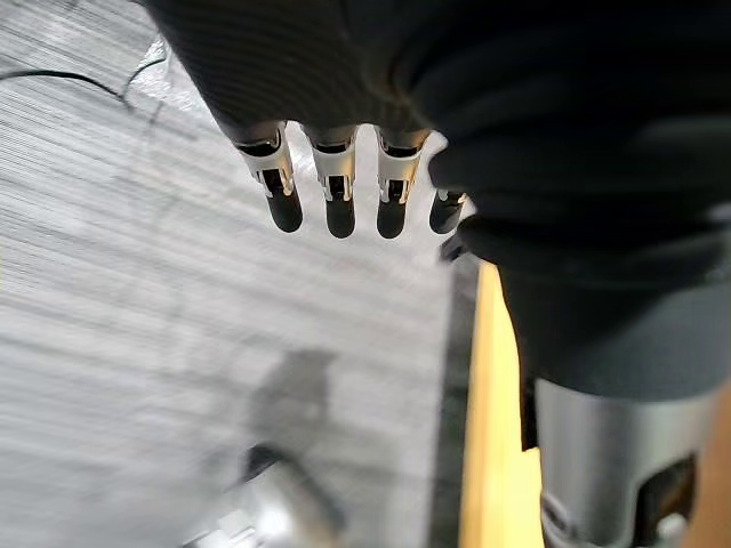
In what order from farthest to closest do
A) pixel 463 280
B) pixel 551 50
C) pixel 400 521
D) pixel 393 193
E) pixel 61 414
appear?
pixel 463 280, pixel 400 521, pixel 61 414, pixel 393 193, pixel 551 50

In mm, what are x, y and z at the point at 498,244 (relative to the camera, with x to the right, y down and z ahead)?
(23, -8, 65)

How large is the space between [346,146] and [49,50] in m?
0.729

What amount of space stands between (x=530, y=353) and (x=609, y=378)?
0.014 meters

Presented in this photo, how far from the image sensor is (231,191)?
1.942 feet

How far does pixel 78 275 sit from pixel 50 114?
0.265 metres

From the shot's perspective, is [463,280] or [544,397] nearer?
[544,397]

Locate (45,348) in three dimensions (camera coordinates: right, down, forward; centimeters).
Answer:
(-42.1, 8.0, 43.2)

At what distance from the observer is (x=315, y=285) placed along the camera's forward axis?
23.58 inches

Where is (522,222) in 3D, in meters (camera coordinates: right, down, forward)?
(0.026, -0.011, 0.061)

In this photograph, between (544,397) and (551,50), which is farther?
(544,397)

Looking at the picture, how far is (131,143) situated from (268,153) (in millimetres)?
578

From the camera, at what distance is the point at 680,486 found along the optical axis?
0.064 meters

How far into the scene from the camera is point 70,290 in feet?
1.514

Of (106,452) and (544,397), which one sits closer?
(544,397)

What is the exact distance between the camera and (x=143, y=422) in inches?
17.69

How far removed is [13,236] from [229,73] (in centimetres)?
58.8

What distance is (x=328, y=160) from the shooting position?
0.477 feet

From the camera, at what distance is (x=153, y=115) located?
575mm

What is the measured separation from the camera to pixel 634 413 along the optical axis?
61 mm

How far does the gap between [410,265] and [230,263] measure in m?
0.335

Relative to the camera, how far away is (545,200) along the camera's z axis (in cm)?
5.6

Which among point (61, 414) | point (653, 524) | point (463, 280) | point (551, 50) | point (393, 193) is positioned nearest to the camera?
point (551, 50)
